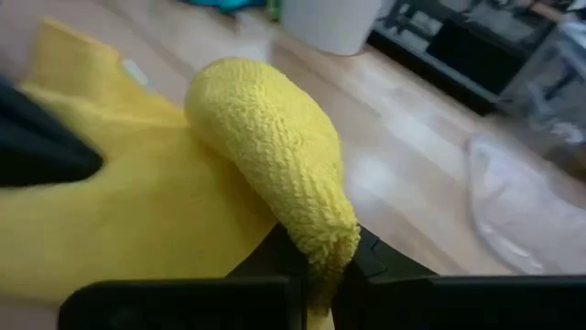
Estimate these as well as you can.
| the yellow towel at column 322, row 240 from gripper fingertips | 1.5 inches. |
